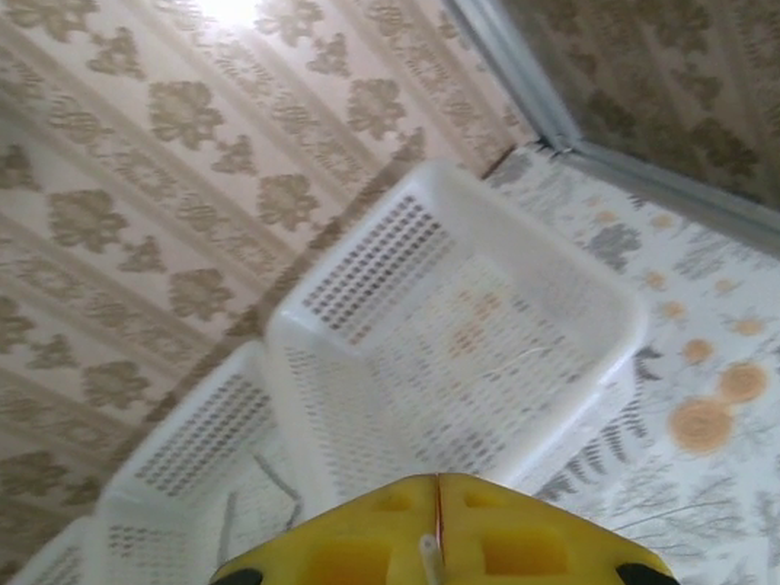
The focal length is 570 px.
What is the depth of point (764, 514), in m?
0.336
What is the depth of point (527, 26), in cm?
57.8
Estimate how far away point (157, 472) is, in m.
0.628
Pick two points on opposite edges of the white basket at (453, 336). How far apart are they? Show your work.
Real size ≈ 27.1 cm
Edges: (306, 498), (564, 240)
Size in the image = sqrt((564 - 306)^2 + (498 - 240)^2) = 365 px
